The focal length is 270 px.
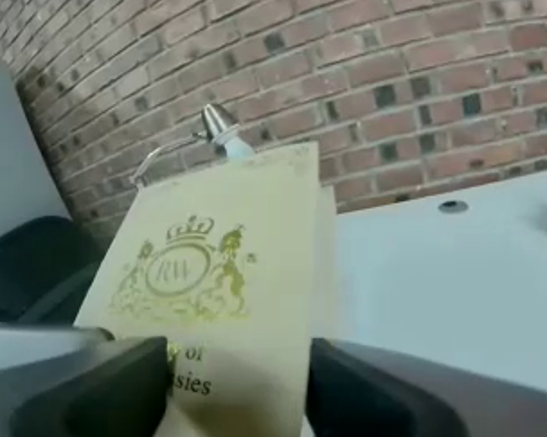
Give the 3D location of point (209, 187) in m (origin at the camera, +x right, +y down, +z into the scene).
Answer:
(-0.032, -0.016, 0.135)

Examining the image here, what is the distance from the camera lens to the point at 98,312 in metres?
0.119

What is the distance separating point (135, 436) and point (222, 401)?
0.102 ft

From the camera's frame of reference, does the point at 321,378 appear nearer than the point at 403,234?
Yes

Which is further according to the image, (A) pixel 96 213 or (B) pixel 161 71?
(A) pixel 96 213

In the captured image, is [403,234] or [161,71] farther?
[161,71]

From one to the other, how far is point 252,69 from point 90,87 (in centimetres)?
46.2

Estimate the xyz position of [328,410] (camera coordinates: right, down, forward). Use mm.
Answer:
(19, 60, 76)

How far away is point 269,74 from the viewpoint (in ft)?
1.714

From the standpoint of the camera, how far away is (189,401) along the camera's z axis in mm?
86

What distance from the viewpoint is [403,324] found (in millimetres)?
305

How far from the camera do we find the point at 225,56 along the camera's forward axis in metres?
0.516

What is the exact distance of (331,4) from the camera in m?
0.441

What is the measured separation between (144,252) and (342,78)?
519 mm

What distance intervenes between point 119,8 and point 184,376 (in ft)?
2.529

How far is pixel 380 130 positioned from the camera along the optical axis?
0.534 m

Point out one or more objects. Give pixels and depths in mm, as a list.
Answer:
- cream book (215, 340): 97 mm

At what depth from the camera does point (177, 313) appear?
4.21 inches
